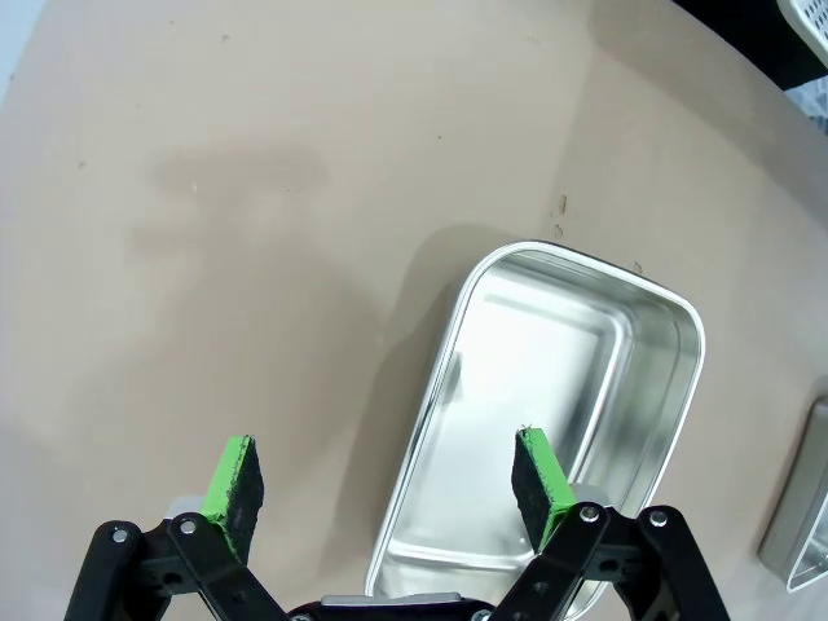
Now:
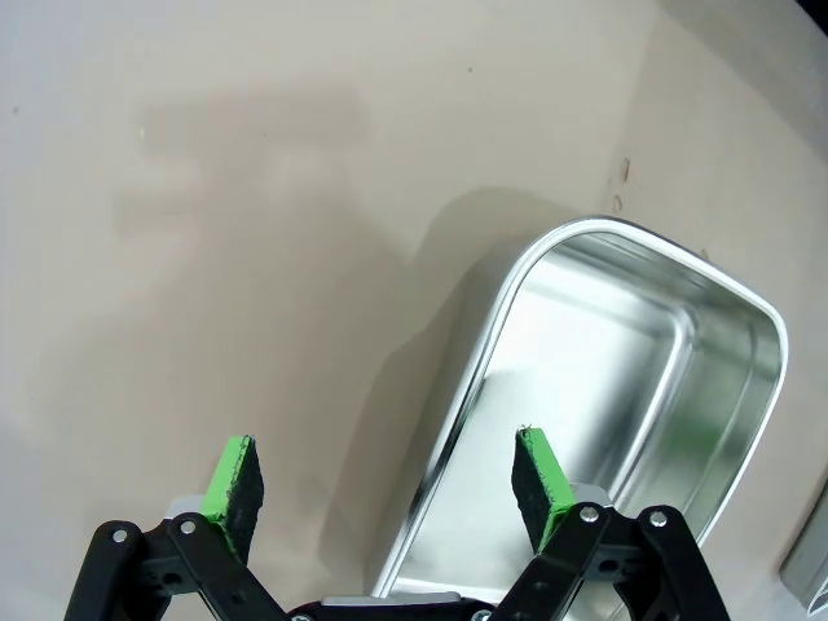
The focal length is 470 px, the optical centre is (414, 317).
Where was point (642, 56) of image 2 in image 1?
[573, 108]
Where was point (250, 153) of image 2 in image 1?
[269, 206]
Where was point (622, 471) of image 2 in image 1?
[583, 451]
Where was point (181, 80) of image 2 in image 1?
[211, 149]
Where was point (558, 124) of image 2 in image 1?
[504, 172]
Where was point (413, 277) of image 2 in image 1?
[397, 297]
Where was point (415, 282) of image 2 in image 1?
[399, 301]
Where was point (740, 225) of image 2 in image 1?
[669, 239]
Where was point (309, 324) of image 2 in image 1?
[319, 336]
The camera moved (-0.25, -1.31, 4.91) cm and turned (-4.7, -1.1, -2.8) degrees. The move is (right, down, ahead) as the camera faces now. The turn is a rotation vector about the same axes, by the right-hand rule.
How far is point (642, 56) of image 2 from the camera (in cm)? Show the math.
Match in image 1: (573, 108)
Lens distortion: too large to triangulate
Depth by eye ~ 15.9 cm
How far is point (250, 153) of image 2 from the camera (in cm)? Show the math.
Match in image 1: (269, 206)
Lens distortion: too large to triangulate
Depth by eye ~ 14.8 cm
